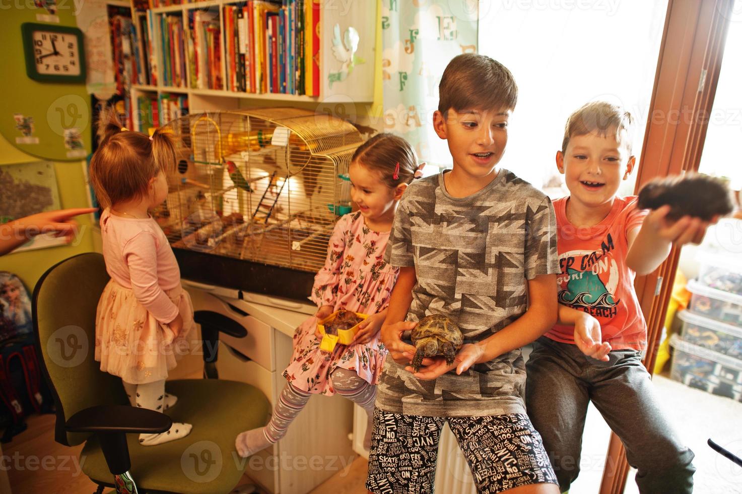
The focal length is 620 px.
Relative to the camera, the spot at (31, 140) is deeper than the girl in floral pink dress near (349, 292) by 0.83 metres.
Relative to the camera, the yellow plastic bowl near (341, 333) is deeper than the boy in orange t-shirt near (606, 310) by 0.21 metres.
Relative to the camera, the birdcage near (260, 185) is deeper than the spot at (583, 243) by 0.81 metres.
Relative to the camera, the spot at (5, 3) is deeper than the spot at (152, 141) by 0.69 metres.
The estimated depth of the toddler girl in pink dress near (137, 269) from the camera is 1.61 metres.
